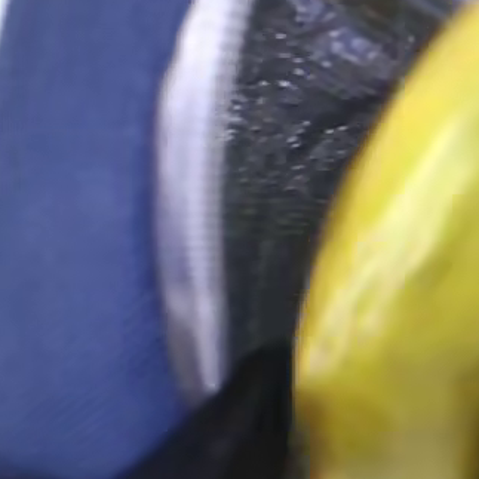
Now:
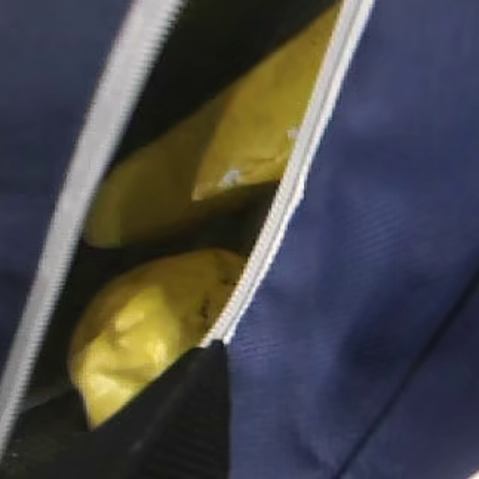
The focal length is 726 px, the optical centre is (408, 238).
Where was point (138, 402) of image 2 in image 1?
on the gripper
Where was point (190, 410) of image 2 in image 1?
on the gripper
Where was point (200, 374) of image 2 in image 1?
on the gripper
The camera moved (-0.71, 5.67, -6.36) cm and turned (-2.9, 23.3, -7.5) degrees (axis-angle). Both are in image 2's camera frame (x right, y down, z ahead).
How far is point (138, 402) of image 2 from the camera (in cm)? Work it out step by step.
Match in image 1: it moves with the camera, so can't triangulate
Depth by eye ≈ 9.7 cm
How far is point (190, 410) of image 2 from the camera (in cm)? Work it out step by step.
Match in image 1: it moves with the camera, so can't triangulate
Depth by eye ≈ 10.1 cm
